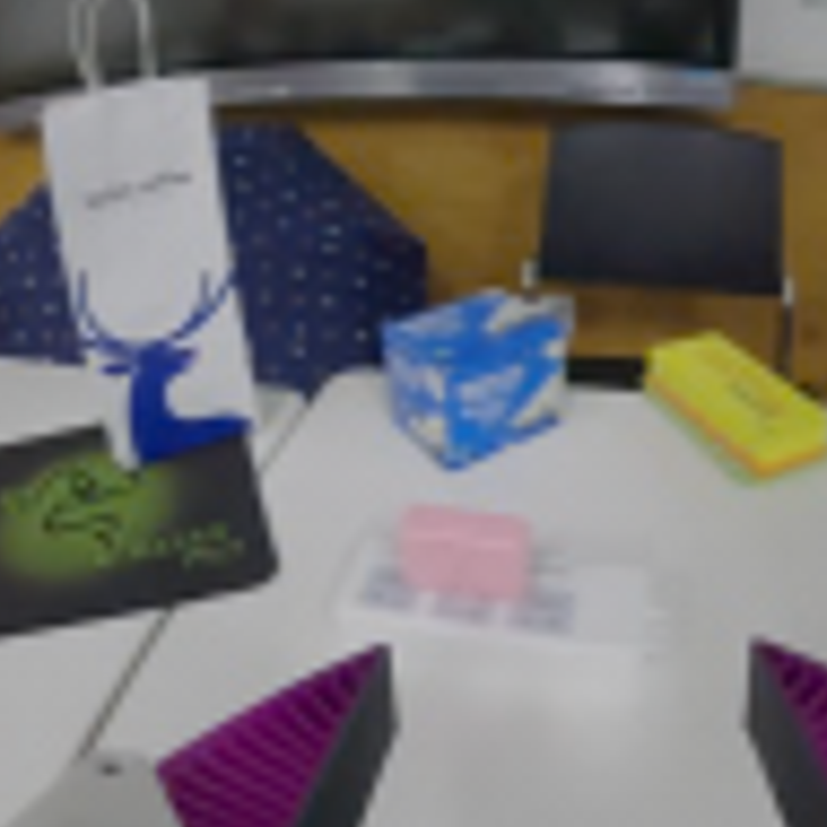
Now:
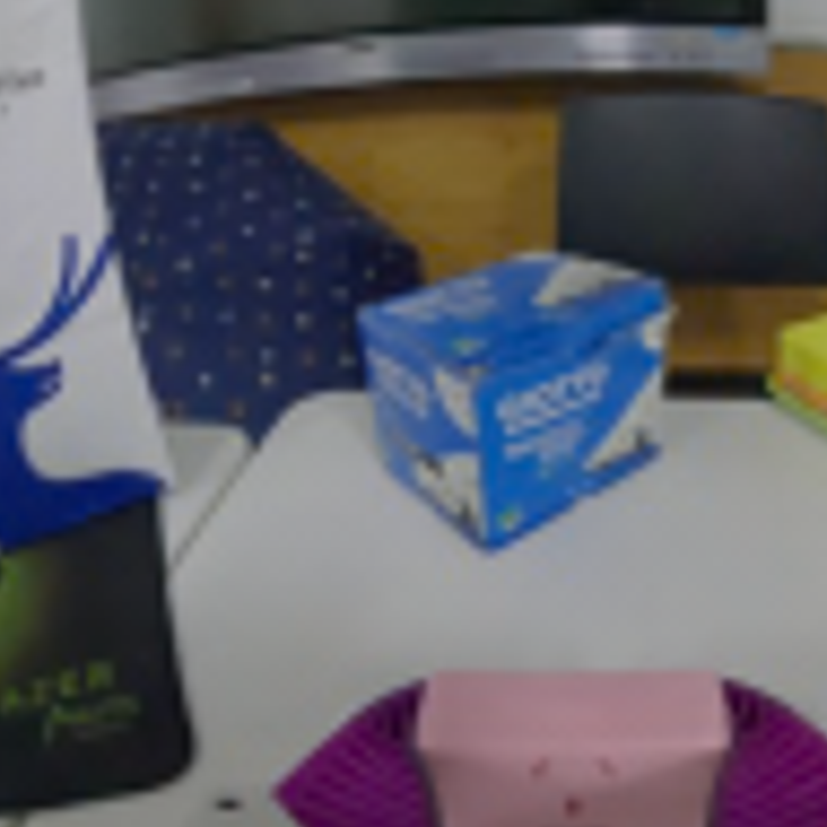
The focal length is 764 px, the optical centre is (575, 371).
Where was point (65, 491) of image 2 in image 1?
[189, 426]
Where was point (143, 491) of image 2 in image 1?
[236, 428]
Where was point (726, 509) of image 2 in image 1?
[594, 458]
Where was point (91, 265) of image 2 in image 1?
[218, 290]
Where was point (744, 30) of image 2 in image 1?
[713, 70]
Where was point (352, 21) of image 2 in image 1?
[375, 41]
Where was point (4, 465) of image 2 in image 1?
[153, 410]
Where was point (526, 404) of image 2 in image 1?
[475, 388]
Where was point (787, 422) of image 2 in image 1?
[649, 407]
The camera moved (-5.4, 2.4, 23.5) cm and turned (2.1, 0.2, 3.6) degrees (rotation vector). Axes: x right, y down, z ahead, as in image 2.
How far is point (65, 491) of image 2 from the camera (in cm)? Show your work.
In image 1: (189, 426)
Lens distortion: too large to triangulate
Estimated depth ≈ 31.0 cm
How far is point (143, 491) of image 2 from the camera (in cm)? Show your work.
In image 1: (236, 428)
Lens distortion: too large to triangulate
Estimated depth ≈ 34.0 cm
